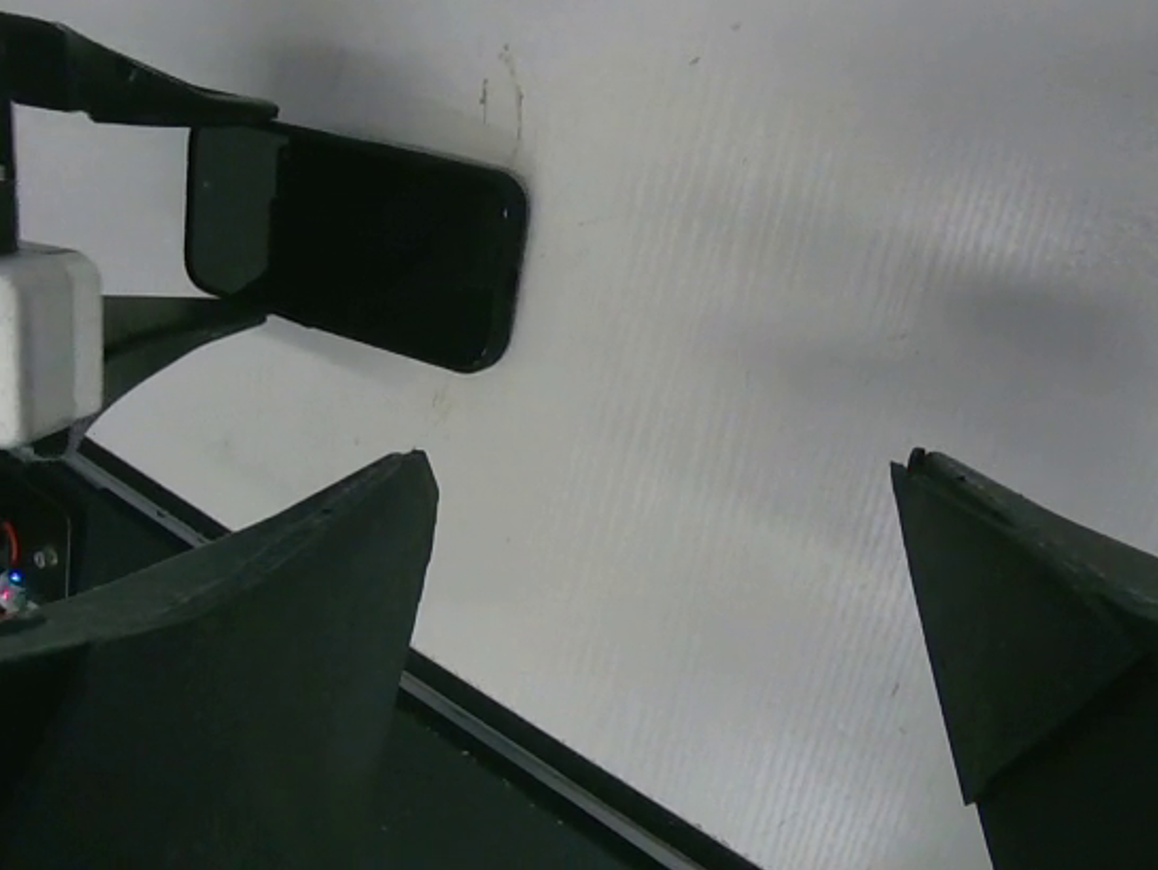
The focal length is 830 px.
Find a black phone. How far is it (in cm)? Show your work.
Position in the image: (384, 247)
Opposite edges: (328, 330), (371, 144)
Size in the image = √((371 − 328)² + (330 − 144)²) = 191 px
Real size ≈ 7.5 cm
Depth = focal length × real size ÷ size in the image = 830 × 7.5 ÷ 191 = 32.6 cm
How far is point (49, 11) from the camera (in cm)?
42.4
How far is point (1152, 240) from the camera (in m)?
0.208
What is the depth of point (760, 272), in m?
0.259
